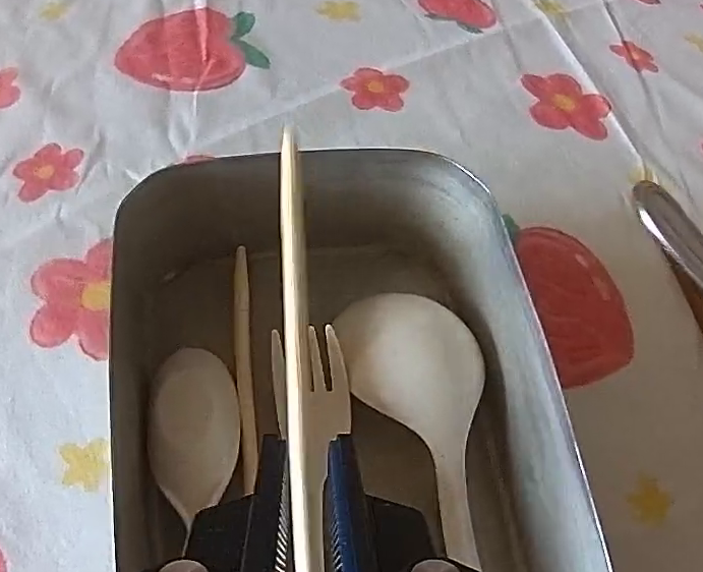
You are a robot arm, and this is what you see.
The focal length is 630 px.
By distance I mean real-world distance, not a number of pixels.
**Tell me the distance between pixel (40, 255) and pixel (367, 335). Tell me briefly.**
The distance of pixel (40, 255) from pixel (367, 335) is about 13.8 centimetres.

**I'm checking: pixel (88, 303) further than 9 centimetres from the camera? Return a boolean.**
true

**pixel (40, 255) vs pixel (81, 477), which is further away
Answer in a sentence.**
Ranking pixel (40, 255) and pixel (81, 477) by depth, the farther comes out as pixel (40, 255).

